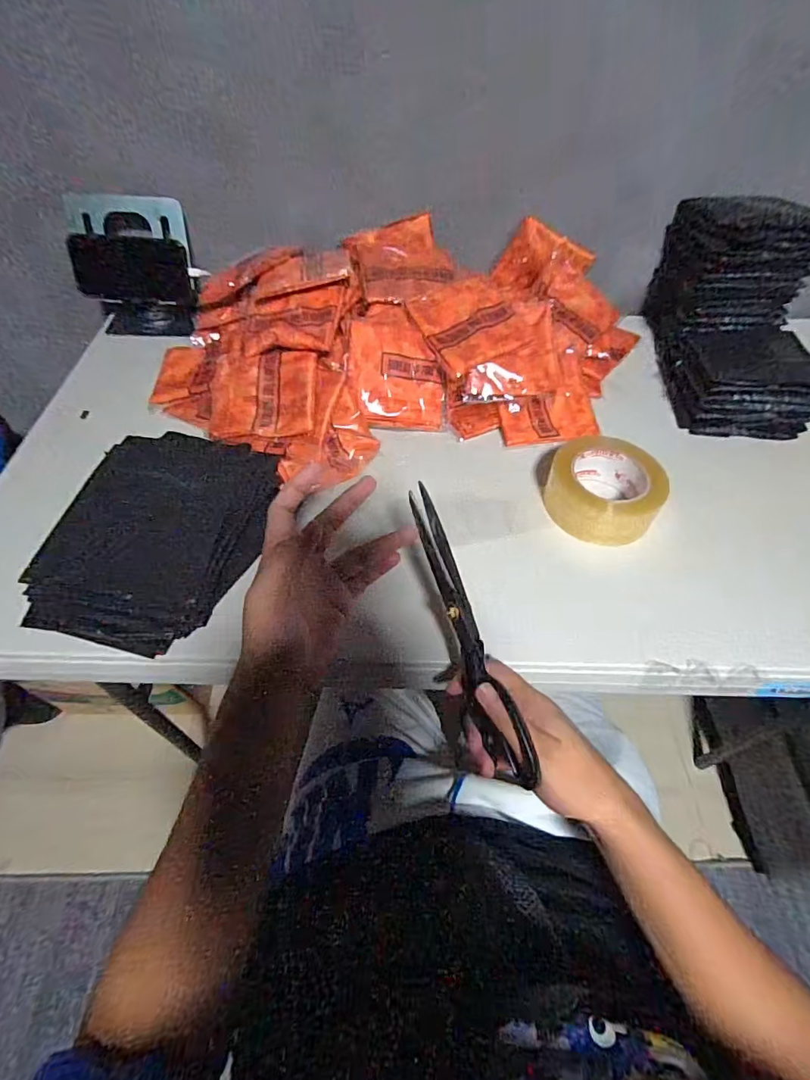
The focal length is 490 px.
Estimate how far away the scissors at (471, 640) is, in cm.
39.3
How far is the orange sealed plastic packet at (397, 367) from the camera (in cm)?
62.6
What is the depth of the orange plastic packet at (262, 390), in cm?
59.8
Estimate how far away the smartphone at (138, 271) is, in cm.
71.2
